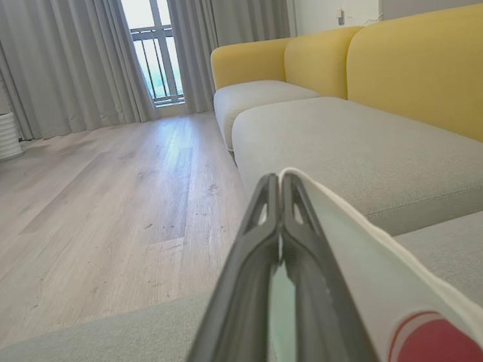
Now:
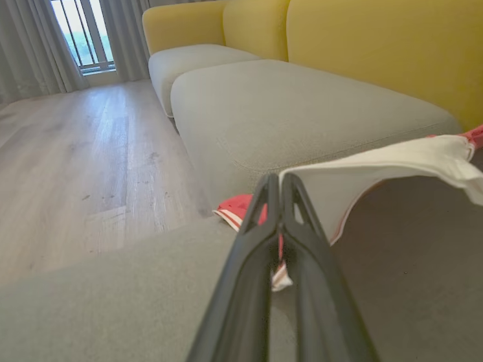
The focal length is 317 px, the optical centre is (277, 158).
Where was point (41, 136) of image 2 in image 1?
[115, 163]
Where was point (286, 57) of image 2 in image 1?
[346, 95]
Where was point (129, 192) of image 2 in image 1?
[188, 224]
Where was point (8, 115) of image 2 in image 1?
[90, 142]
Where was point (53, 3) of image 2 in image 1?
[135, 43]
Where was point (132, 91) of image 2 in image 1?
[197, 123]
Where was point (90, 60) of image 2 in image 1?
[163, 93]
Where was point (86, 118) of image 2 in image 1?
[155, 148]
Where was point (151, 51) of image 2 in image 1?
[217, 86]
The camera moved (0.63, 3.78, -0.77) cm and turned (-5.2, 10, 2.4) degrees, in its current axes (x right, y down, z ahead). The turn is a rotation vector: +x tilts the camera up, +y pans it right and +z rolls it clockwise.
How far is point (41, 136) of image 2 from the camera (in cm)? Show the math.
Same point in image 1: (115, 163)
Lens distortion: too large to triangulate
Estimated depth ≈ 188.1 cm
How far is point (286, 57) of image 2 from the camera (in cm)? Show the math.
Same point in image 1: (346, 95)
Lens distortion: small
With the camera's turn undone = (346, 95) rotated by (5.2, -10, -2.4) degrees = (287, 64)
Disparity in y = 64 - 57 = 7 px, too small to triangulate
Estimated depth ≈ 166.0 cm
